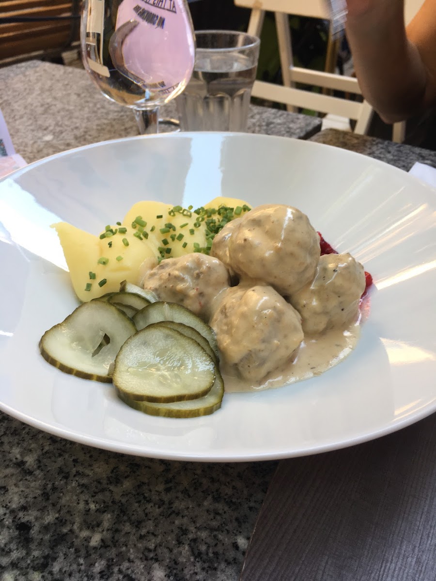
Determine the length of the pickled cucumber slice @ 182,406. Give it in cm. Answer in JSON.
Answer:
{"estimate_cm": 4.2}
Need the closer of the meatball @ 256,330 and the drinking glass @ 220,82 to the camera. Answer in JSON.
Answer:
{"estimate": "meatball"}
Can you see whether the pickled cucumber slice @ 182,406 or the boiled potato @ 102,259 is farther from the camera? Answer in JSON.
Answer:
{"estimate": "boiled potato"}
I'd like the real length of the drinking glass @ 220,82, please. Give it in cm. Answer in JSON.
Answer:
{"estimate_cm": 8.0}
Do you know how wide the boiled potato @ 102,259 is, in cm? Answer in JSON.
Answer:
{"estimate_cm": 5.1}
